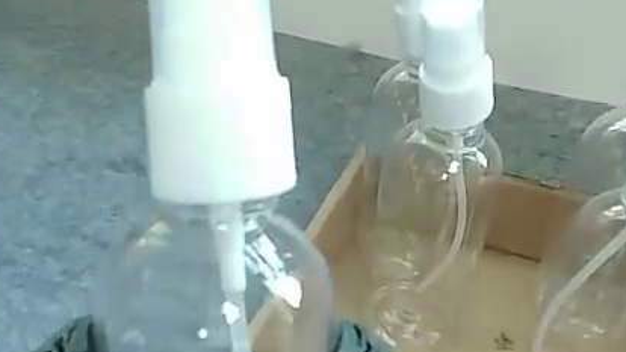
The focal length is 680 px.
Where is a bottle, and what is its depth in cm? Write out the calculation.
Position in the image: (443, 160)
Opposite edges: (388, 154), (496, 181)
Size in the image = sqrt((496 - 388)^2 + (181 - 154)^2) = 111 px
Physical size: about 3.8 cm
Depth = focal length * physical size / size in the image = 680 * 3.8 / 111 = 23.3 cm
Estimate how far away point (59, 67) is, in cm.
49.2
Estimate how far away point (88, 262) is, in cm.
32.6
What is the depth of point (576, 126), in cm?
40.7
